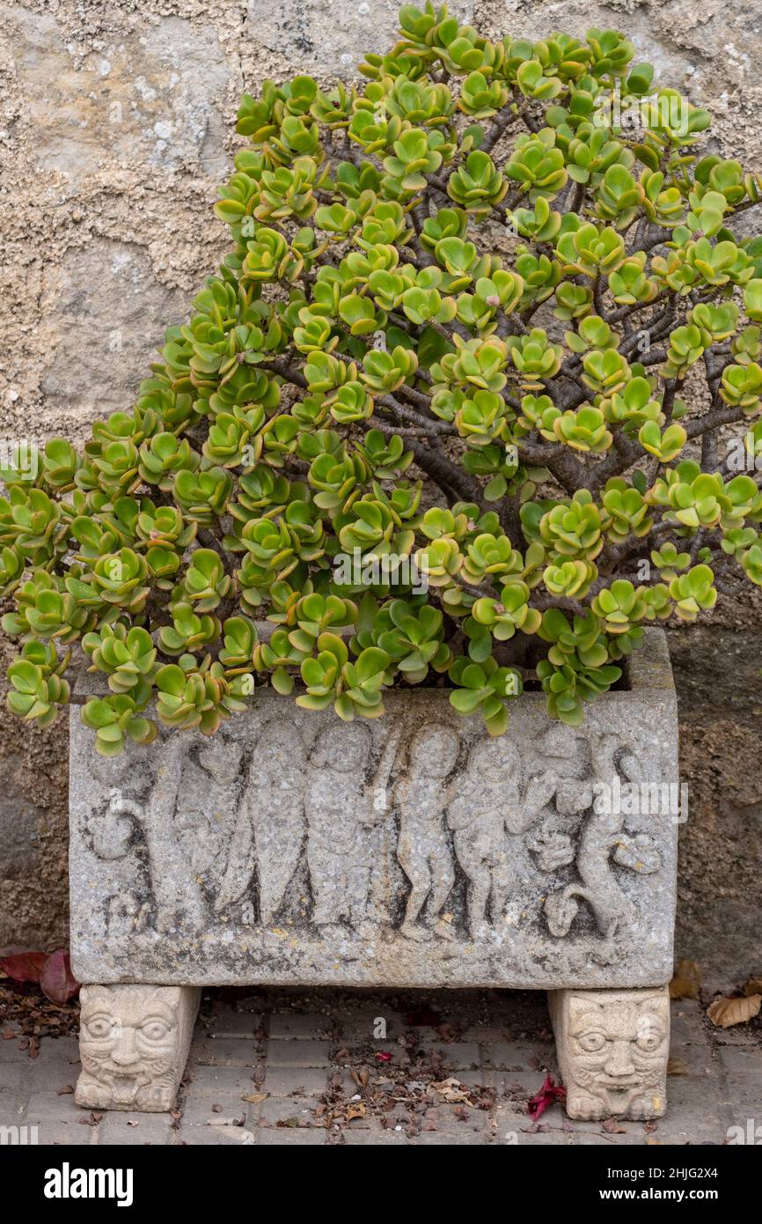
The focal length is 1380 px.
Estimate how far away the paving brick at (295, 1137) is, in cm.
261.1
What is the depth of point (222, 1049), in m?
2.883
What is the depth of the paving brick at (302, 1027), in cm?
298.0
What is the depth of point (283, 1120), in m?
2.689
